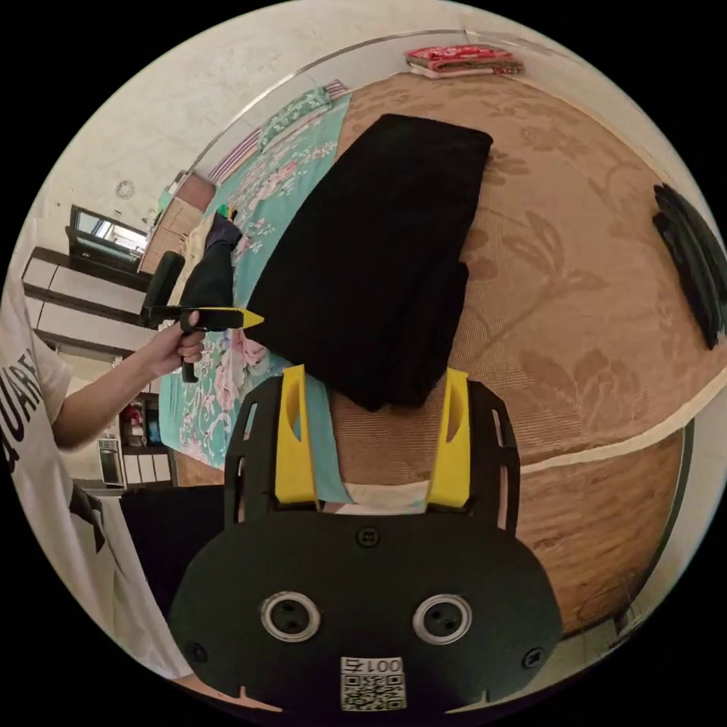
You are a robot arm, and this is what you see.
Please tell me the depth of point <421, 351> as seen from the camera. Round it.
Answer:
It's roughly 19 cm from the lens.
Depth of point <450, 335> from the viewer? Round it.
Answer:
Somewhere near 19 cm.
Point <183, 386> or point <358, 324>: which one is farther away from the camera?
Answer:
Point <183, 386>, it's more distant.
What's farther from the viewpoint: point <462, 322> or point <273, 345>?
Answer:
I'd go with point <273, 345>.
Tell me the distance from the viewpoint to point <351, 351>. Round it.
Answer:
Looks like 23 cm.
